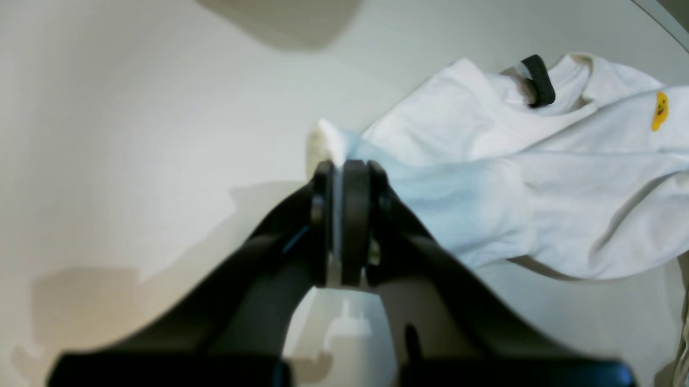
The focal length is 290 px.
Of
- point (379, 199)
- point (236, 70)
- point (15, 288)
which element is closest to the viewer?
point (379, 199)

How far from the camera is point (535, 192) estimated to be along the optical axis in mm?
232

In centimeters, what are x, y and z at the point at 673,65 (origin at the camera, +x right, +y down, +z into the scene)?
(39.4, -16.0, 34.6)

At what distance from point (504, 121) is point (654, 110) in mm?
158

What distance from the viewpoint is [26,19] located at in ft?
0.617

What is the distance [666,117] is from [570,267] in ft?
0.611

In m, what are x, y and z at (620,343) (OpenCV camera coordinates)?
(0.222, 0.120, 0.235)

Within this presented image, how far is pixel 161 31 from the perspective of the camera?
207 mm

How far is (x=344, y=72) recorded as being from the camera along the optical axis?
0.774 feet

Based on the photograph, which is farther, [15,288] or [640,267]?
[640,267]

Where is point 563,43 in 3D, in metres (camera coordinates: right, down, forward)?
(0.229, -0.165, 0.311)

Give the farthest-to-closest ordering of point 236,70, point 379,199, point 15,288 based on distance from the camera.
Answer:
1. point 236,70
2. point 15,288
3. point 379,199

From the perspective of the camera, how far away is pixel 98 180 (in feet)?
0.575

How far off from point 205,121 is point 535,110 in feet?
0.900

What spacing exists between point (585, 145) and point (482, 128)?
96 millimetres

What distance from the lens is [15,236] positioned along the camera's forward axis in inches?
6.26

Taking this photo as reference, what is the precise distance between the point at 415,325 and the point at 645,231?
11.61 inches

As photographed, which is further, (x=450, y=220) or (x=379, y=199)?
(x=450, y=220)

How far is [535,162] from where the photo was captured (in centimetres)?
23.4

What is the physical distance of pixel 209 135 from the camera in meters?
0.198

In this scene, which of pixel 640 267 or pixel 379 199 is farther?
pixel 640 267

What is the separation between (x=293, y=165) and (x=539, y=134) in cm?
21.1

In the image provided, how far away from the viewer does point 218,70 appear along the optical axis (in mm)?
210
